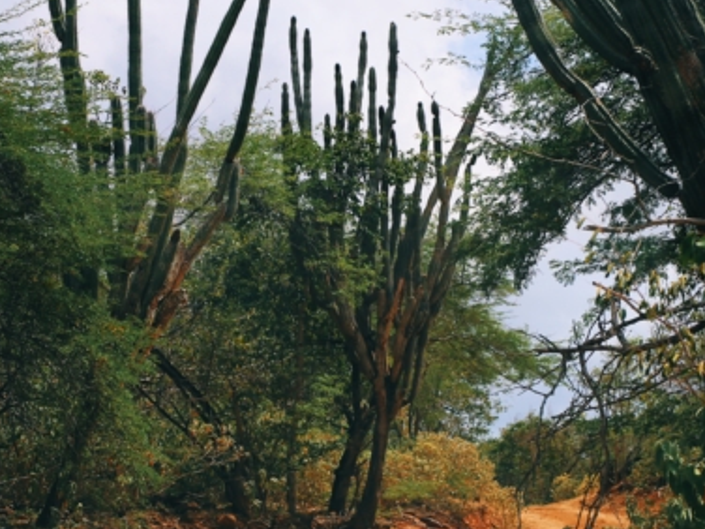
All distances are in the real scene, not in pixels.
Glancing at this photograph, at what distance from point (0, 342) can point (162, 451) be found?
11.7 feet

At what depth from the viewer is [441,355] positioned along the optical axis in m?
21.4

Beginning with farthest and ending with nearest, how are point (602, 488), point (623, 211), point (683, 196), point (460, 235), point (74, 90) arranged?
1. point (460, 235)
2. point (74, 90)
3. point (623, 211)
4. point (683, 196)
5. point (602, 488)

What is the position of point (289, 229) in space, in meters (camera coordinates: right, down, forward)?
(-0.89, -0.49, 17.62)

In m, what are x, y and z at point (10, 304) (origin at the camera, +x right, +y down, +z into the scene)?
(-3.28, 0.39, 11.81)

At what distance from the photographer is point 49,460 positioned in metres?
12.7

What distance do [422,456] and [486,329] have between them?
2.47 m

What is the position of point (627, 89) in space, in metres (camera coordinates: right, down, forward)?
(2.52, -1.61, 11.55)

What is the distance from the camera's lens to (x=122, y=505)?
1350 cm

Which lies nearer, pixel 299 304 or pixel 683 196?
pixel 683 196

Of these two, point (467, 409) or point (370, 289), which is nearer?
point (370, 289)

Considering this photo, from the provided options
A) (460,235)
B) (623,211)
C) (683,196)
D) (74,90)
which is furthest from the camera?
(460,235)

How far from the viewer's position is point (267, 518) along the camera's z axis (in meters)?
16.8

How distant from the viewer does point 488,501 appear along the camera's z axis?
22.2m

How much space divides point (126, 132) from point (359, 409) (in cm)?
606

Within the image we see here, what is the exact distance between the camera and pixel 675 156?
7.91 metres

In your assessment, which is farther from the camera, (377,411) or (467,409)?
(467,409)

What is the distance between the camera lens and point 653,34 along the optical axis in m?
7.90

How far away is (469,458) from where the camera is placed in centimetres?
2226

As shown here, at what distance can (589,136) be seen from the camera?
11430 mm

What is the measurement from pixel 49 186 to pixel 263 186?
5.41 m

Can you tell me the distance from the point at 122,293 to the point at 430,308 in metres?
5.48

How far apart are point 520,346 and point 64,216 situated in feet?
38.8
